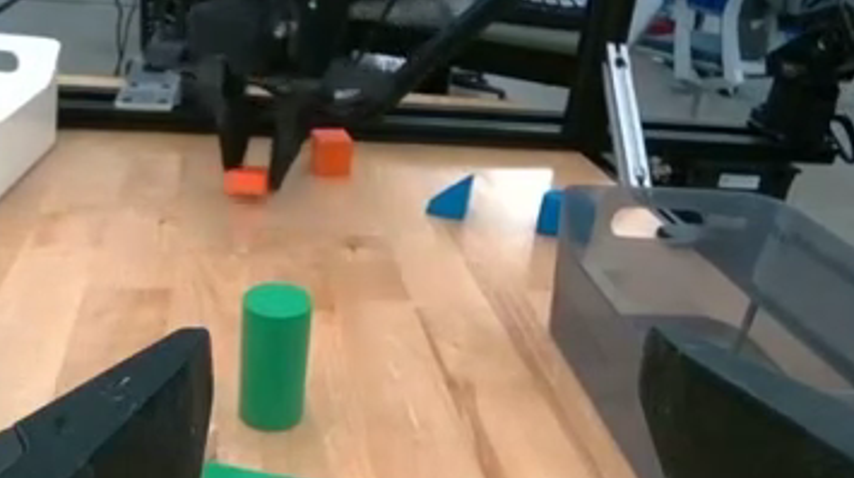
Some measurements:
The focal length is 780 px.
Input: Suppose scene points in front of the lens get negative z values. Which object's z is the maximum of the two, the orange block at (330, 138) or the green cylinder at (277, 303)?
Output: the green cylinder
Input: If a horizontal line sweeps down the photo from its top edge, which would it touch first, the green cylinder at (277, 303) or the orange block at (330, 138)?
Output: the orange block
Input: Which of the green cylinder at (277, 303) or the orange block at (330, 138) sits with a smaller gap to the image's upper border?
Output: the orange block
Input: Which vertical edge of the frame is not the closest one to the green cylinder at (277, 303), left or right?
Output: right
